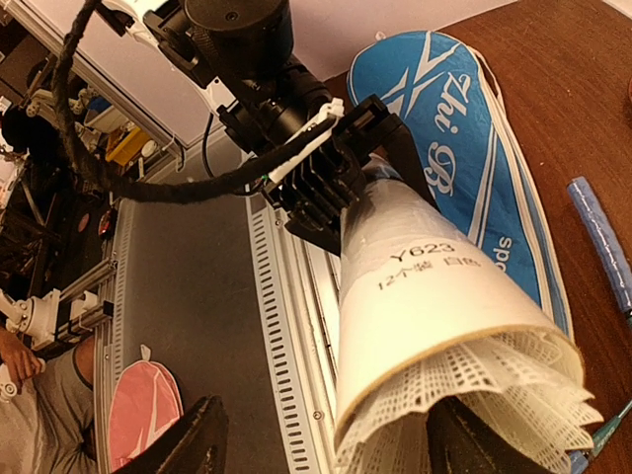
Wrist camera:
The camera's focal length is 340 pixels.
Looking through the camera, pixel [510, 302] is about 6 cm away.
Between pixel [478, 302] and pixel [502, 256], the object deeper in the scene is pixel [502, 256].
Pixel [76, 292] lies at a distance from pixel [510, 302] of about 93 cm.
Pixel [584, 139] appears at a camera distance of 33 cm.
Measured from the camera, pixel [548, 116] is 37 cm away.
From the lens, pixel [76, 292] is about 69 cm away.
